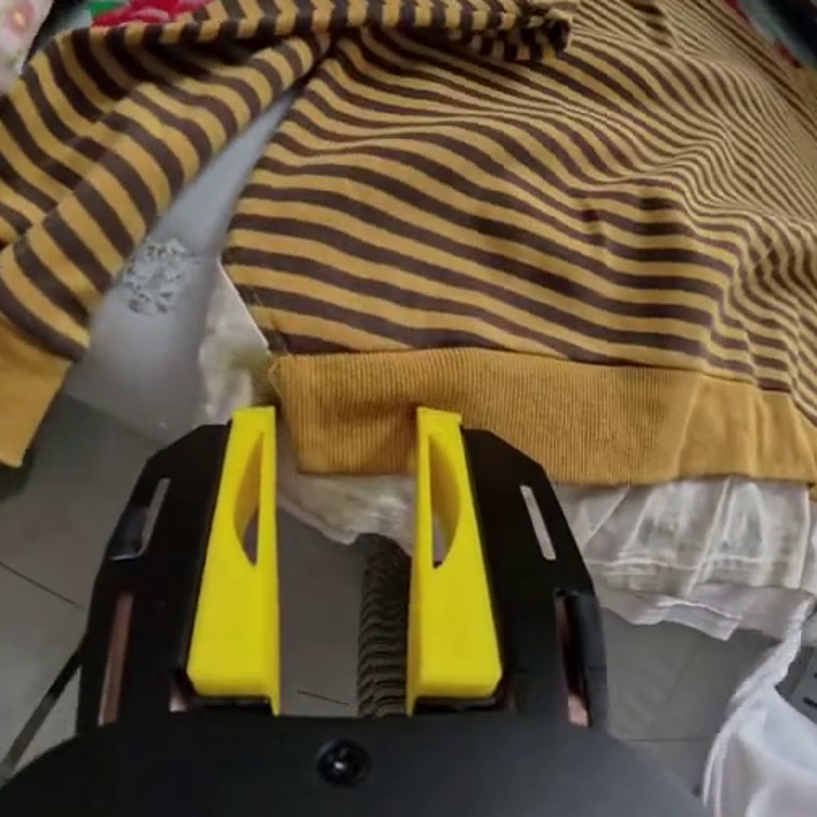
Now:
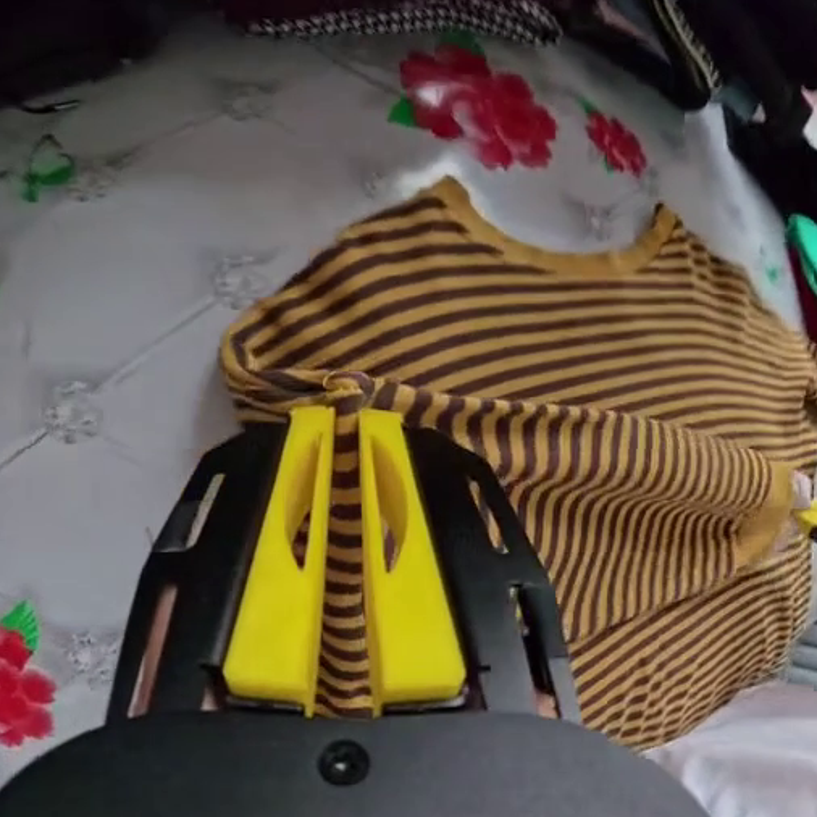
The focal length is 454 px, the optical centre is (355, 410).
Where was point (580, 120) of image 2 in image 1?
[769, 37]
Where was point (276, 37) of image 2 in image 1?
out of view
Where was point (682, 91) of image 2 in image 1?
out of view
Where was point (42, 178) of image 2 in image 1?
out of view
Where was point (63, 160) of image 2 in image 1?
out of view
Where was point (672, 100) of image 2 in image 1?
out of view
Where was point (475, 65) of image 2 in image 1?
out of view
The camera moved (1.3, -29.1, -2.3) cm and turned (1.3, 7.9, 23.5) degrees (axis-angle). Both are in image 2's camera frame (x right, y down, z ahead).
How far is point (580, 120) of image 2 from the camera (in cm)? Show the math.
Match in image 1: (769, 37)
Lens distortion: too large to triangulate
Depth by eye ≈ 35.7 cm
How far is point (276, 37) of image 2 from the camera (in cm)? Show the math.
Match in image 1: out of view, so can't triangulate
Depth by eye ≈ 27.9 cm
